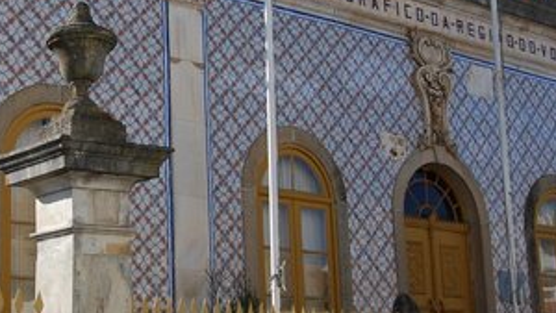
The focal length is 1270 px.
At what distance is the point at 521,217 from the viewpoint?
14.0m

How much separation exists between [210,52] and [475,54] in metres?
3.87

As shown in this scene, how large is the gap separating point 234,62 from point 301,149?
1067mm

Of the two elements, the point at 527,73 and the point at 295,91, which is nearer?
the point at 295,91

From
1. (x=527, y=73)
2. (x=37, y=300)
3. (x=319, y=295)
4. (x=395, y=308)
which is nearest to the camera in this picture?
(x=37, y=300)

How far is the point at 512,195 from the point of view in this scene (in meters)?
14.0

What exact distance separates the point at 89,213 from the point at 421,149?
23.8 ft

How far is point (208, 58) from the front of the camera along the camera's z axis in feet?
37.2

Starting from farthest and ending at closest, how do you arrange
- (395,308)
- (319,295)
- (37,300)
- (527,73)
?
1. (527,73)
2. (319,295)
3. (395,308)
4. (37,300)

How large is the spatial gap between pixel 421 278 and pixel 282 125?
2395 mm

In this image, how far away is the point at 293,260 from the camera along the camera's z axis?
38.2 ft

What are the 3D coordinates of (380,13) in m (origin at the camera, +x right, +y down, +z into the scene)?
(1.04, -1.45, 13.09)

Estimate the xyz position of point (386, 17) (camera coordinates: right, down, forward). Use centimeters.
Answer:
(110, -142, 1314)

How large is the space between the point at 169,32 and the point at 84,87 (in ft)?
14.9

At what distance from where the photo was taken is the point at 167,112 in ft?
35.6

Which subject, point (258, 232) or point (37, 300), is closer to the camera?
point (37, 300)

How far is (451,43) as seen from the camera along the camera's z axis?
45.3 ft

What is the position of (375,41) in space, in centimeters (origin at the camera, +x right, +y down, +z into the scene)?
(98, -116, 1301)

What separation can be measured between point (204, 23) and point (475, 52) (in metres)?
3.90

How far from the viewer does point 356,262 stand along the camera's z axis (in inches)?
480

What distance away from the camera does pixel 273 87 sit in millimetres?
10546

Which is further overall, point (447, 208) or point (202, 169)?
point (447, 208)

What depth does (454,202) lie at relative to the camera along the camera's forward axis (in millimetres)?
13684
